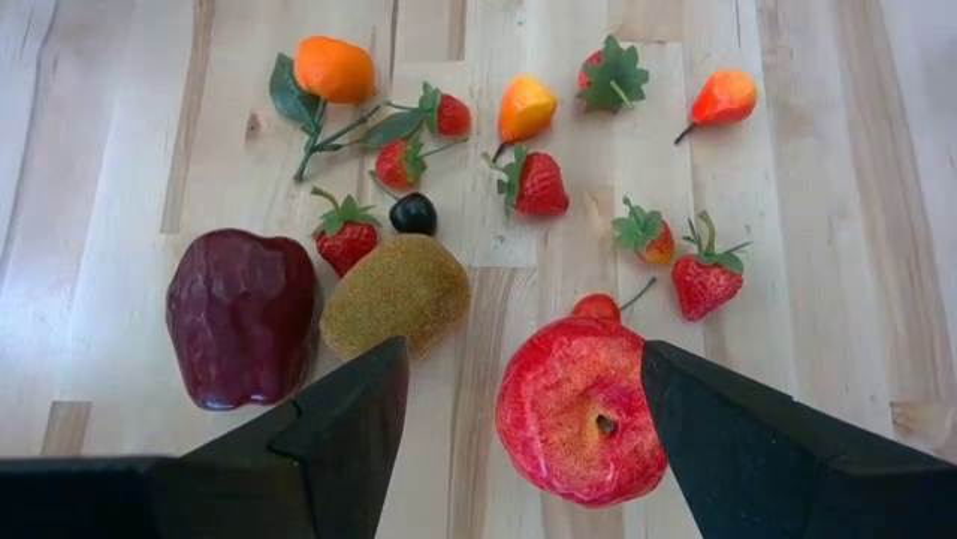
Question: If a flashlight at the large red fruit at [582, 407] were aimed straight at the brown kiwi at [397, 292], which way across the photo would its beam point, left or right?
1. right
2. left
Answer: 2.

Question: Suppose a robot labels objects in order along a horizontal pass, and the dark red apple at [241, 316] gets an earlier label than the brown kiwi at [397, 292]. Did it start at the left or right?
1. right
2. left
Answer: 2.

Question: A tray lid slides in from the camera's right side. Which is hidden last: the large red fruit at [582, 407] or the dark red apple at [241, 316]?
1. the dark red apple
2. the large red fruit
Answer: 1.

